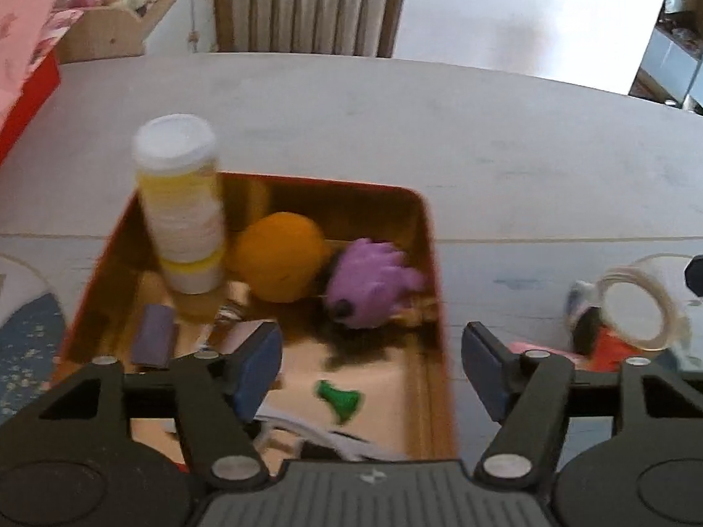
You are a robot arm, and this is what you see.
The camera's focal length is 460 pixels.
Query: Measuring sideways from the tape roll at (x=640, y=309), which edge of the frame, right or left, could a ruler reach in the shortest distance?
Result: right
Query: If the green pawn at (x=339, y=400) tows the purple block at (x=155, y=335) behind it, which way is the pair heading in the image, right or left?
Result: right
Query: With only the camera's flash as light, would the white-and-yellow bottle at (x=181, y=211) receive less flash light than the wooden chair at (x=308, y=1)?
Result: no
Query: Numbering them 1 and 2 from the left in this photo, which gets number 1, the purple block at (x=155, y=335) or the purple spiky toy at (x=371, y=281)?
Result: the purple block
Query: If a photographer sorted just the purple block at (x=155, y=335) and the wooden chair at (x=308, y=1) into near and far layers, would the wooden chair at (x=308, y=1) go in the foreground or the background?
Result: the background
